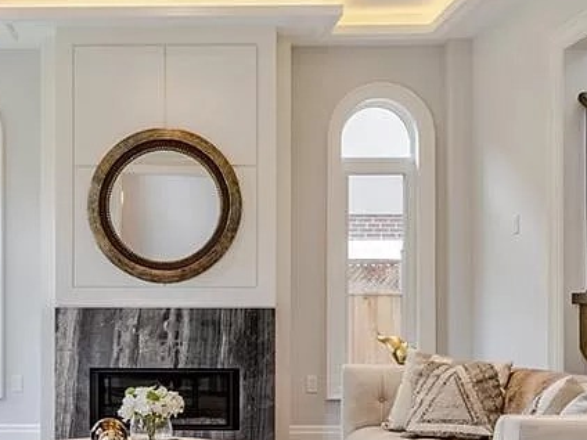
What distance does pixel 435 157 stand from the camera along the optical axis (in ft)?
22.1

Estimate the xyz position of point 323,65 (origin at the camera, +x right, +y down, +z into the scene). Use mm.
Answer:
(197, -1131, 6657)

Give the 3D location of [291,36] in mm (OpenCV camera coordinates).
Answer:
(-35, -1271, 6263)

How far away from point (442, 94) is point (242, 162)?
1717 millimetres

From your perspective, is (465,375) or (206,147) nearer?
(465,375)

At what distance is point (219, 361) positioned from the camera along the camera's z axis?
19.2ft

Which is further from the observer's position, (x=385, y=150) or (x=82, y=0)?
(x=385, y=150)

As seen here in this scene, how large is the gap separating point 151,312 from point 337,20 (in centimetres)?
231

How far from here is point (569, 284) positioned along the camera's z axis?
508cm

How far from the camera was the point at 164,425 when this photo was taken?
3540 millimetres

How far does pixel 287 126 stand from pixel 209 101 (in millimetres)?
695

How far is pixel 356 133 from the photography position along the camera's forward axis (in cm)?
677

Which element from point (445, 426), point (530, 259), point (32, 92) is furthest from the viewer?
point (32, 92)

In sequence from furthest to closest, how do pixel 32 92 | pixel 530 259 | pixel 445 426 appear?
1. pixel 32 92
2. pixel 530 259
3. pixel 445 426

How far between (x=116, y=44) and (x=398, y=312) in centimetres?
283

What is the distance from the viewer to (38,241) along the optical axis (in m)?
6.35

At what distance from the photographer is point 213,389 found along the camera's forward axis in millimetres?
5894

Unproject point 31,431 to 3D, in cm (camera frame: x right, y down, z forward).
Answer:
(-197, 159, 625)

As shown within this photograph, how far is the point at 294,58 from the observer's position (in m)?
6.62

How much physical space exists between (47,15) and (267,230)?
2.04 meters

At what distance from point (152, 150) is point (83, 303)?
1145 millimetres

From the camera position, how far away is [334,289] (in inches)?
257

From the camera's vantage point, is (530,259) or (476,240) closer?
(530,259)
